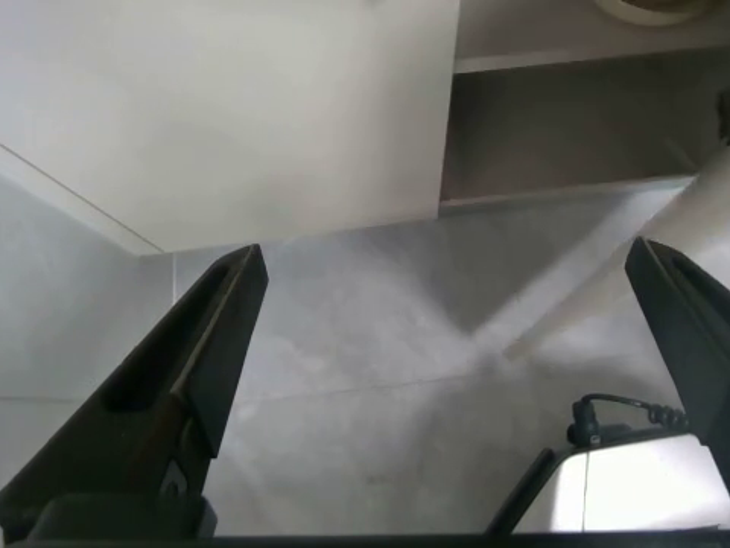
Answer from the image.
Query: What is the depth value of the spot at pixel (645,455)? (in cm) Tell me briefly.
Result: The z-distance from the camera to the spot at pixel (645,455) is 47.7 cm.
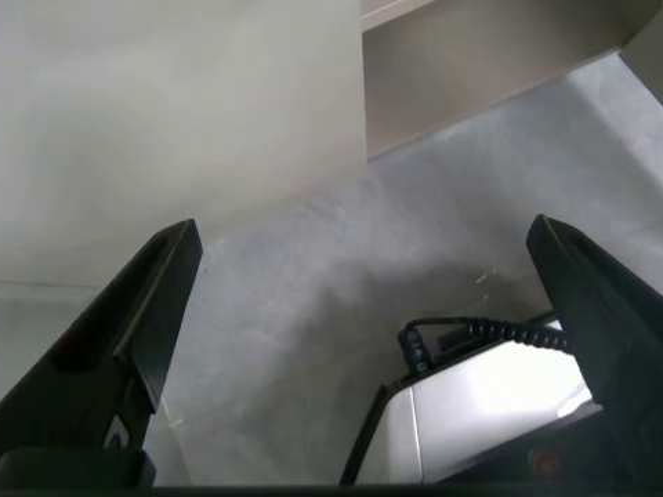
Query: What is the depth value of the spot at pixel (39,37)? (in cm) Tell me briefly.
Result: The z-distance from the camera to the spot at pixel (39,37) is 17.3 cm.
